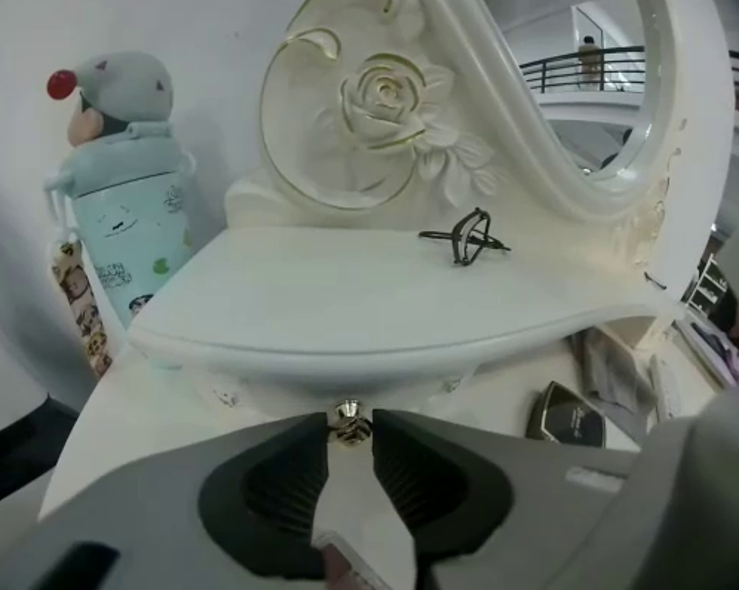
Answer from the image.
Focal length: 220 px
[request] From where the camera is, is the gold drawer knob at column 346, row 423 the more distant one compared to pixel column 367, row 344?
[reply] yes
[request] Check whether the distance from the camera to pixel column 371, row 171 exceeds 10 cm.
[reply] yes
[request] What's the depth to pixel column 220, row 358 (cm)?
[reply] approximately 6.3 cm
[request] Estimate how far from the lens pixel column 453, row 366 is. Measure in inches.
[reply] approximately 3.2 in
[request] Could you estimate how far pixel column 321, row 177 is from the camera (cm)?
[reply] approximately 15.4 cm
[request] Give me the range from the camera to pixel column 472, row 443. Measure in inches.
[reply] approximately 2.8 in
